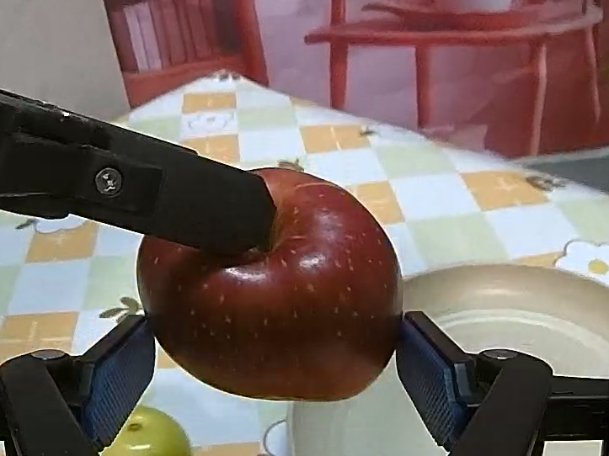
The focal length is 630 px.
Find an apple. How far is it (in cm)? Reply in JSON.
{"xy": [296, 318], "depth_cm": 12.0}
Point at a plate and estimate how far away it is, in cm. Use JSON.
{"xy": [367, 443], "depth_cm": 27.6}
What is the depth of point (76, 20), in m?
1.175
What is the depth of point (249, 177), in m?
0.122
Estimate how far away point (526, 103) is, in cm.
94.8
